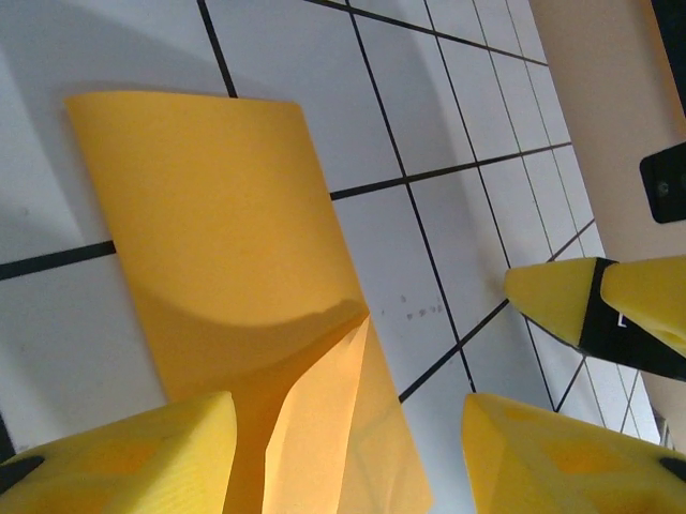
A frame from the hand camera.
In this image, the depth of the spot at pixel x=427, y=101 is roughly 27.7 centimetres.
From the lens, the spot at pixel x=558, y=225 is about 42.2 centimetres away.
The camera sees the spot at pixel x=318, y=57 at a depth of 20.7 centimetres.
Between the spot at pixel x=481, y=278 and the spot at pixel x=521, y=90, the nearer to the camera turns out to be the spot at pixel x=481, y=278.
